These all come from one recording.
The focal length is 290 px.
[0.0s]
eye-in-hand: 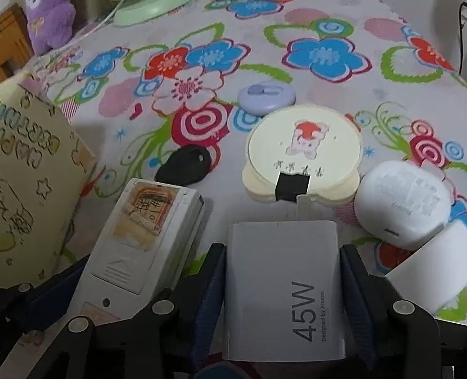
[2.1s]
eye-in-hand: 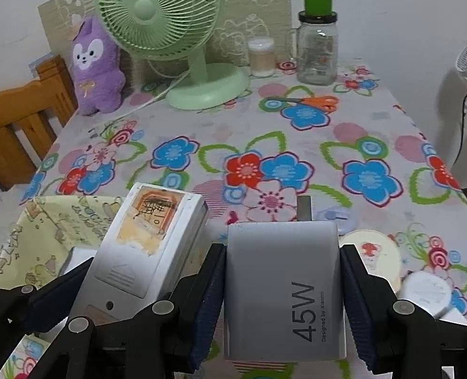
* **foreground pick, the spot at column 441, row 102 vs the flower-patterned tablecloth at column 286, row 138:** The flower-patterned tablecloth at column 286, row 138
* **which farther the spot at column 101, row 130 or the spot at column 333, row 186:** The spot at column 101, row 130
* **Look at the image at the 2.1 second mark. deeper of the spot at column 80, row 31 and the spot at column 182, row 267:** The spot at column 80, row 31
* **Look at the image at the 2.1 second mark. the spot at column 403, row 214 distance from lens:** 299 mm
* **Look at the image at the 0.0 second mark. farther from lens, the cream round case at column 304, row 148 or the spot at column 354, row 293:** The cream round case at column 304, row 148
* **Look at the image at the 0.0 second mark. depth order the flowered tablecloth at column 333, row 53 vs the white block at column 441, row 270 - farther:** The flowered tablecloth
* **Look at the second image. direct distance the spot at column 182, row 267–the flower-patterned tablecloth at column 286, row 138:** 328 mm
